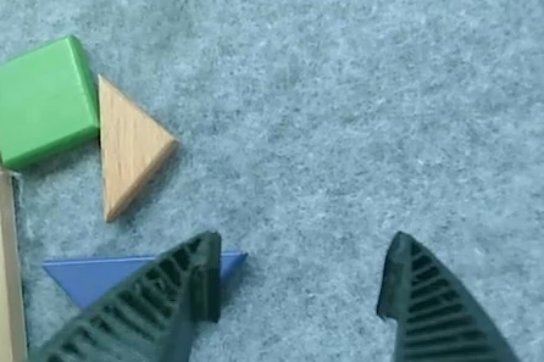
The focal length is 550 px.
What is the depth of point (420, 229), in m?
0.17
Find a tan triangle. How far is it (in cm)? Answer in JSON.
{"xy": [131, 145], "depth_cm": 17.6}
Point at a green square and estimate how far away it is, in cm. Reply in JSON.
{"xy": [39, 99], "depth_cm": 18.4}
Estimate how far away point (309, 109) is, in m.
0.18
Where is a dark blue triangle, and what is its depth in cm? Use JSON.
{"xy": [94, 277], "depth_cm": 17.2}
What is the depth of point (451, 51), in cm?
17.2
